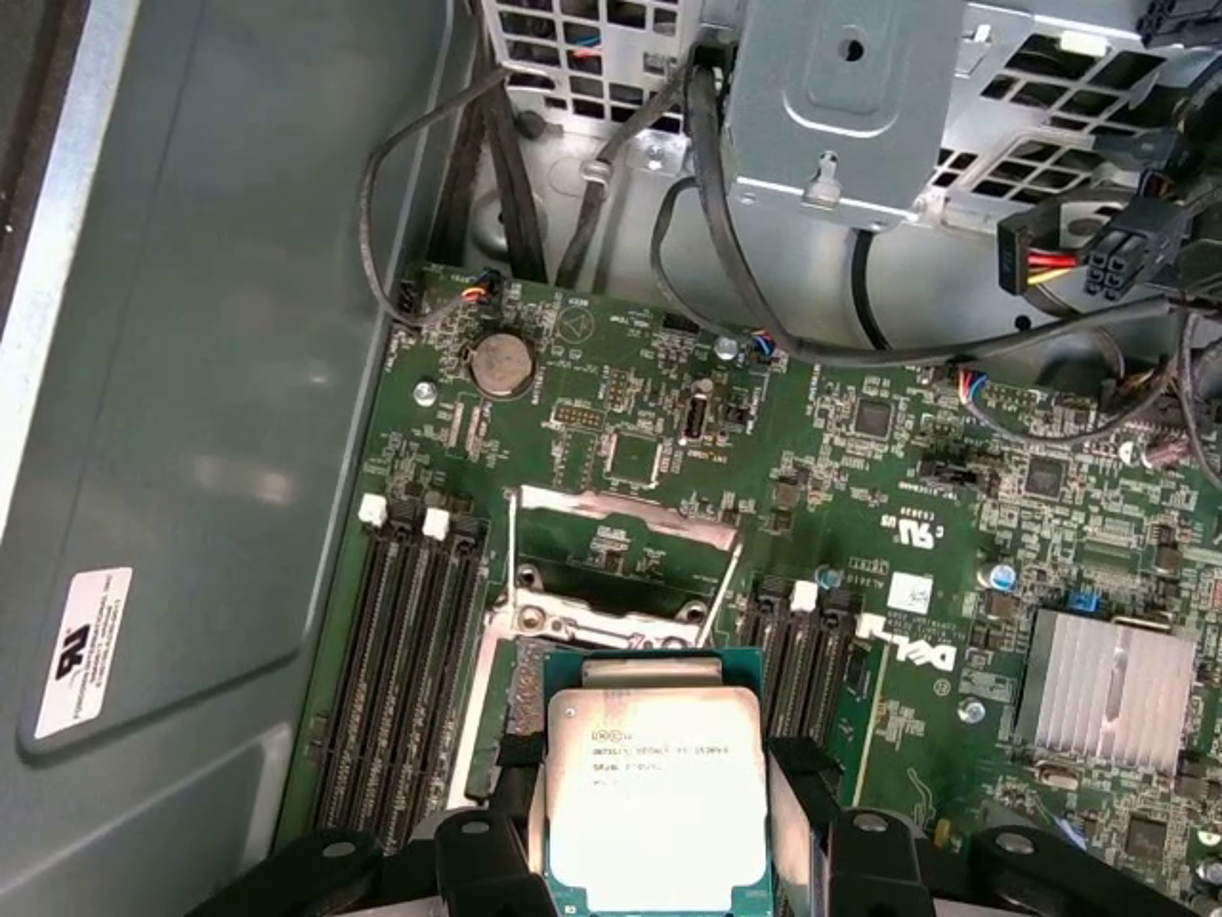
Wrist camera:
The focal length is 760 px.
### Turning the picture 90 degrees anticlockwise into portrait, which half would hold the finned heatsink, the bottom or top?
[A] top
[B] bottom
A

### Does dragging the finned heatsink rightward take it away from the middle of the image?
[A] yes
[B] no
A

